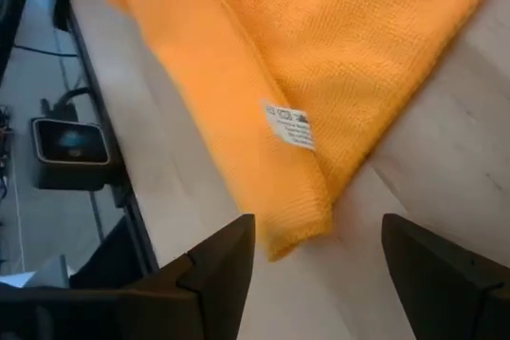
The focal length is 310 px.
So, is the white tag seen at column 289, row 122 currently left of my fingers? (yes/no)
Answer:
Yes
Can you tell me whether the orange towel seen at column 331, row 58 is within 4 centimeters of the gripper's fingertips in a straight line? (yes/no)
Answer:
No
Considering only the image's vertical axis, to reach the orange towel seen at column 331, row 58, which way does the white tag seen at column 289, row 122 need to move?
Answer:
Up
